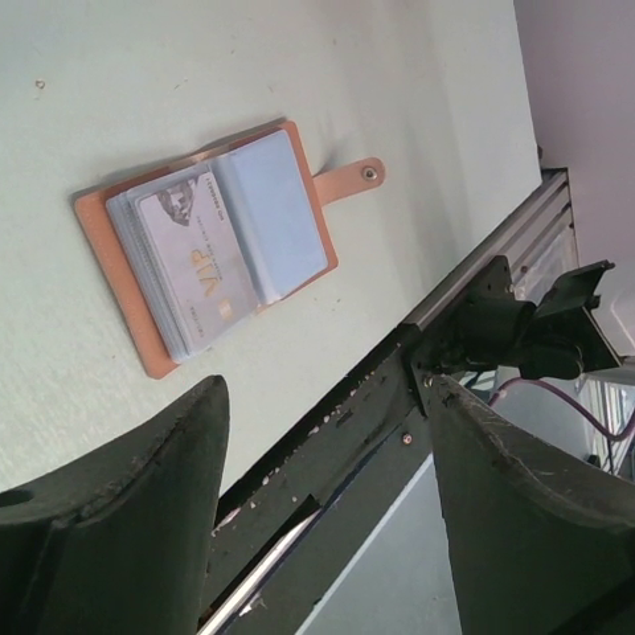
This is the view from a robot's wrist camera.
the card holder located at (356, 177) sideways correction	Right: 18mm
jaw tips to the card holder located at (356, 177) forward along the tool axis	249mm
